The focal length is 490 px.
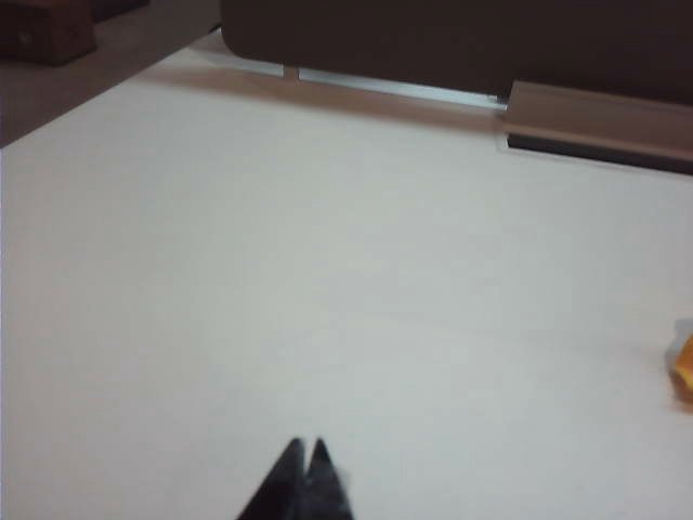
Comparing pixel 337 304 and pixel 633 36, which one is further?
pixel 633 36

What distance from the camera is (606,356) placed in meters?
0.336

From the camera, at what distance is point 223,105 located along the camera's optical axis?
0.648m

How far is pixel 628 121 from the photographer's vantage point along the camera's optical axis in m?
0.661

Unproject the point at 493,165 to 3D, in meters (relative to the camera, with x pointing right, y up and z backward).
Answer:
(0.160, 0.112, -0.574)

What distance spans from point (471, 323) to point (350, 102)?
456 millimetres

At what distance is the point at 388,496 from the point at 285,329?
12.7 cm

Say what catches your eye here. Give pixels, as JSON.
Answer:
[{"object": "yellow rag", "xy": [684, 362]}]

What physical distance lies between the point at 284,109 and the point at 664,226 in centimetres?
46.6

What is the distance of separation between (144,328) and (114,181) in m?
0.210

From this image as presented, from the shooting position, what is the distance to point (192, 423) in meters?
0.266

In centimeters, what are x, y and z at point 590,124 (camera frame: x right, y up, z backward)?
(31.9, 18.6, -67.1)

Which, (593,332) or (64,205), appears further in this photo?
(64,205)

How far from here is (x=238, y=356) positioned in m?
0.306

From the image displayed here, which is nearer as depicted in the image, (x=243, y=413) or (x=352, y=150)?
(x=243, y=413)

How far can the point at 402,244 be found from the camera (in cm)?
42.4

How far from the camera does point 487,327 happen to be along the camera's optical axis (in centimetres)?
34.9

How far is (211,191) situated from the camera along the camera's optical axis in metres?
0.468
